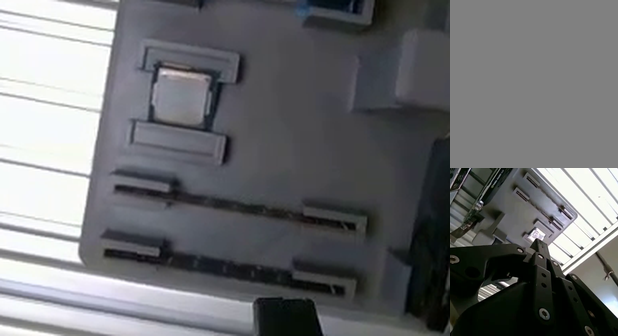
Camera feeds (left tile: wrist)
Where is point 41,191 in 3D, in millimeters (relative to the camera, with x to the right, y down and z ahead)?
(-108, 14, 376)

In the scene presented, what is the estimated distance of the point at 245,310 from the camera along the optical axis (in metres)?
0.379

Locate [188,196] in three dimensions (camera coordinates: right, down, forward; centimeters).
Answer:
(-2.0, 1.6, 36.0)

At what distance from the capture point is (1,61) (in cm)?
37.0

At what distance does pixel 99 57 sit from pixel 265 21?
9.9cm

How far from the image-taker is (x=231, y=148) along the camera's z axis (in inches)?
14.36

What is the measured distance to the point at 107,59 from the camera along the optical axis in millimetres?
367

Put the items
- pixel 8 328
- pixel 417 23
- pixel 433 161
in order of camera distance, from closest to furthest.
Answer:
pixel 433 161 → pixel 417 23 → pixel 8 328

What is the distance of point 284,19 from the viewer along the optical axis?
35.8cm

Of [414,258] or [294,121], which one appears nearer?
[414,258]

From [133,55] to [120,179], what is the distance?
0.072m

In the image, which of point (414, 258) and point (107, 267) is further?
point (107, 267)

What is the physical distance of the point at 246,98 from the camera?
36.2 centimetres

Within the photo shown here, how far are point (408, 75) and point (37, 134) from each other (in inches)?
9.05

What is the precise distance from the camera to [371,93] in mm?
316

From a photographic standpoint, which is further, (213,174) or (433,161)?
(213,174)

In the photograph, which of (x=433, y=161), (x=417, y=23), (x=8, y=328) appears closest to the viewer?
(x=433, y=161)

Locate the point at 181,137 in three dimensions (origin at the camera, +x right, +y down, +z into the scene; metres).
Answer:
(-0.025, -0.018, 0.358)

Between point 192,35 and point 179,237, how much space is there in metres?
0.117

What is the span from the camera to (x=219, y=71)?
1.158 feet

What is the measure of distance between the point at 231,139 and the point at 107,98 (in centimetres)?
7.6

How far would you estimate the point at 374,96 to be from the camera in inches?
11.95

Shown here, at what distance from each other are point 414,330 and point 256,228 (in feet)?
0.371
